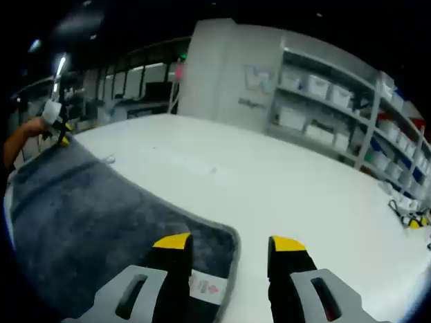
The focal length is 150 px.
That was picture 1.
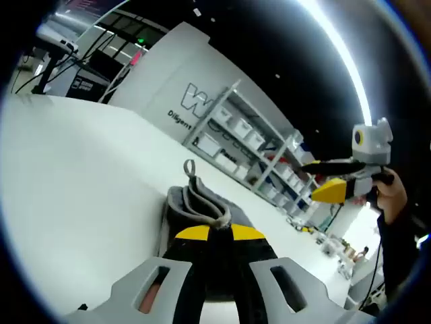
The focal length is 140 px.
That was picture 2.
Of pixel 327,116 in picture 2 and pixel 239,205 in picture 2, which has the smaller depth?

Pixel 239,205 in picture 2.

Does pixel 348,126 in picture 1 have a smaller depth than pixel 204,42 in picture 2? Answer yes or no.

Yes.

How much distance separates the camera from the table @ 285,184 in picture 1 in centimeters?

Around 32.7 cm.

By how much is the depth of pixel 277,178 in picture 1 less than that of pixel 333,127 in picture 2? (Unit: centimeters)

194.0 cm.

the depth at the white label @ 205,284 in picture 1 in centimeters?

Around 10.7 cm.

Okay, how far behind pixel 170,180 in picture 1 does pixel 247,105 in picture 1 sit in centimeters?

Around 205.0 cm.

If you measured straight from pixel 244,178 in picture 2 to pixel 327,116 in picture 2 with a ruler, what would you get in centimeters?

Around 224.0 cm.

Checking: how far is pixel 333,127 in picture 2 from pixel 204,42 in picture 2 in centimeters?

Around 318.8 cm.

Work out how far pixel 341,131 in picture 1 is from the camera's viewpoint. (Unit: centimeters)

Around 159.1 cm.

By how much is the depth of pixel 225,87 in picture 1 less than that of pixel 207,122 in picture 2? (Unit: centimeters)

38.3 cm.

